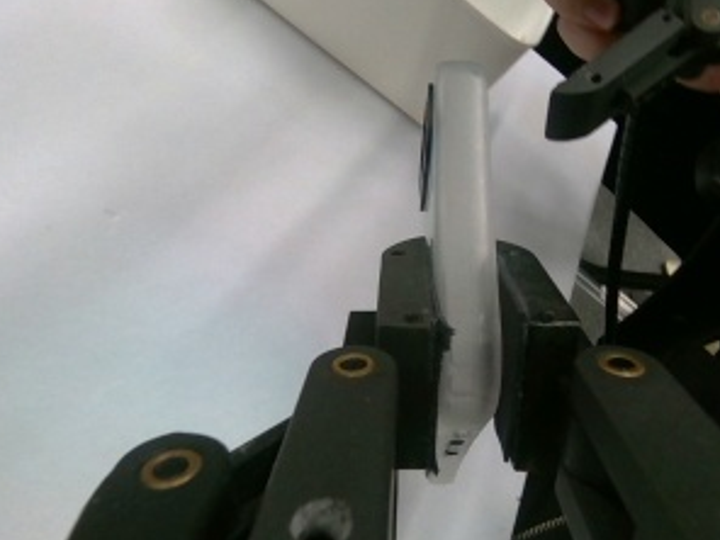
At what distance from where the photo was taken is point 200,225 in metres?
0.264

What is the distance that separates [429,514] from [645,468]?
0.716 feet

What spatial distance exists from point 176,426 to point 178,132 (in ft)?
0.496

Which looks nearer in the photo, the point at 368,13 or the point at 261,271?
the point at 261,271

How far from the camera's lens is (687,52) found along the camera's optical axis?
14.2 cm

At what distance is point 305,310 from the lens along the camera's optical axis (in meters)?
0.268

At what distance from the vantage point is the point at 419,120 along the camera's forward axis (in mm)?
362

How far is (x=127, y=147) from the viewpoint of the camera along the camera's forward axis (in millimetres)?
267

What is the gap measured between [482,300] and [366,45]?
0.957ft

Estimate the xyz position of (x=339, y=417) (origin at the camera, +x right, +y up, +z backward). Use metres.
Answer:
(-0.002, -0.018, -0.063)

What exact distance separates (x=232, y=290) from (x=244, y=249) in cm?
2.4

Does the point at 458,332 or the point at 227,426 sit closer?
the point at 458,332

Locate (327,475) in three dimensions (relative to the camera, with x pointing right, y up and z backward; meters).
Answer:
(-0.003, -0.021, -0.054)

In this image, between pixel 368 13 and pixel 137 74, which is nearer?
pixel 137 74

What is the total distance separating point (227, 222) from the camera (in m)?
0.272

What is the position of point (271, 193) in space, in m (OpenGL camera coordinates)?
(-0.047, 0.041, -0.291)

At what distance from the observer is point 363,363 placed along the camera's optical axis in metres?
0.076

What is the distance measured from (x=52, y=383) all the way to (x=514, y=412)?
0.625 feet

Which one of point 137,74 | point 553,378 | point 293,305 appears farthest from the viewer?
point 137,74

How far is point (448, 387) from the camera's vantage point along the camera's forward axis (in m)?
0.084

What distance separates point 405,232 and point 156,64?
0.545 ft

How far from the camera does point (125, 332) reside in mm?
227

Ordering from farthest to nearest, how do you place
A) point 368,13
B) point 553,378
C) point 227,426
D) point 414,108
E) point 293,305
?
point 414,108 → point 368,13 → point 293,305 → point 227,426 → point 553,378
